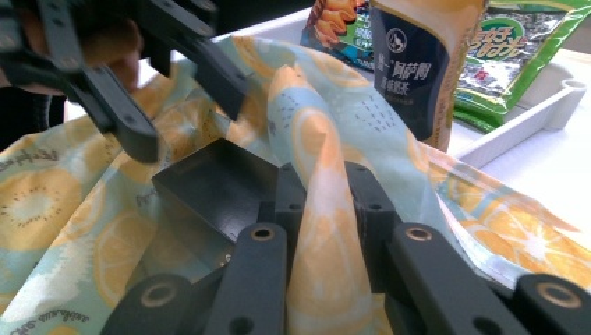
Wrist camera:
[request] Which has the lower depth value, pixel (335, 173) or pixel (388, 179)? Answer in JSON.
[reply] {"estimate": "pixel (335, 173)"}
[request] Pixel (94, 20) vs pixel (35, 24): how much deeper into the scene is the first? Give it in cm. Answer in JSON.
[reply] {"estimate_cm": 2.4}
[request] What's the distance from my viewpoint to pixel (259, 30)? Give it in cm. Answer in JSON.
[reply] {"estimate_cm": 42.8}
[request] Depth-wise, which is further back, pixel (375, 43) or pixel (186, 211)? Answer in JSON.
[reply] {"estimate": "pixel (375, 43)"}
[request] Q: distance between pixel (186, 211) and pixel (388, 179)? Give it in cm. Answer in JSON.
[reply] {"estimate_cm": 8.7}
